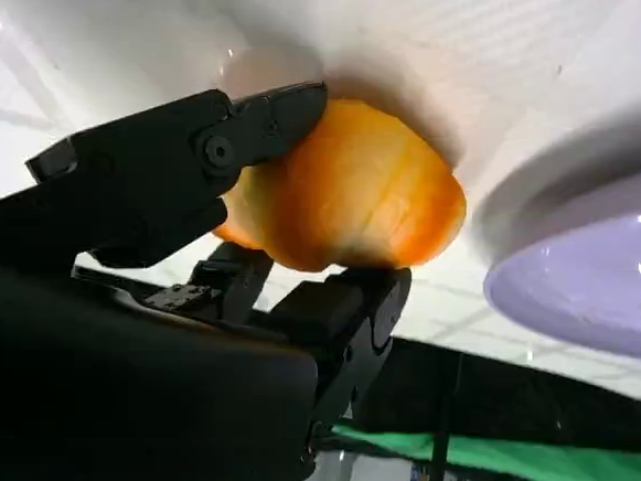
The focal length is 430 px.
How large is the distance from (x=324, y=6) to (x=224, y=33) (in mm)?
35

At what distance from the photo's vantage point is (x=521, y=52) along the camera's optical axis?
11.2 centimetres

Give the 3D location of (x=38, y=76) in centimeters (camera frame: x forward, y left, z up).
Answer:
(17.8, 11.6, 6.8)

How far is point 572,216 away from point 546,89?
0.135 ft

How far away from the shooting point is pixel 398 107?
14.2cm

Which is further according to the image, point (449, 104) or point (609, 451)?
point (609, 451)

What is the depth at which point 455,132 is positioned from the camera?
0.15 meters

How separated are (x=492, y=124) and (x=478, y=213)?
2.40 inches

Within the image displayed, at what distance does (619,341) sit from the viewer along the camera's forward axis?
0.24 meters

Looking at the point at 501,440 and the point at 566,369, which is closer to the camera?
the point at 566,369

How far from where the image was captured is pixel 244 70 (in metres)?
0.14

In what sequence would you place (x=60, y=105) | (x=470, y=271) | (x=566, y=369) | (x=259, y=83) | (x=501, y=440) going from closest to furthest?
(x=259, y=83) → (x=60, y=105) → (x=470, y=271) → (x=566, y=369) → (x=501, y=440)

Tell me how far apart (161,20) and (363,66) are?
0.208ft

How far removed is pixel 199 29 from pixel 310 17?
37mm

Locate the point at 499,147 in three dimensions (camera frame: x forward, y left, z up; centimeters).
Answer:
(14.8, -6.1, 3.2)

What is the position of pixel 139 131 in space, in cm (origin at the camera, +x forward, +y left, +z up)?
(7.3, 3.1, 1.8)

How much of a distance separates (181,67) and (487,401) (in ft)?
2.66

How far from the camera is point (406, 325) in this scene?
1.362 ft

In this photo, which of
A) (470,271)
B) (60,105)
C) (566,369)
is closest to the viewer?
(60,105)

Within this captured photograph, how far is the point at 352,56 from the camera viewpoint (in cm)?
12.8

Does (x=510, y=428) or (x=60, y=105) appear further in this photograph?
(x=510, y=428)

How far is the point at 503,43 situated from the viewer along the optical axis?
11.1cm

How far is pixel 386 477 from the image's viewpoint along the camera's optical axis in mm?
1917
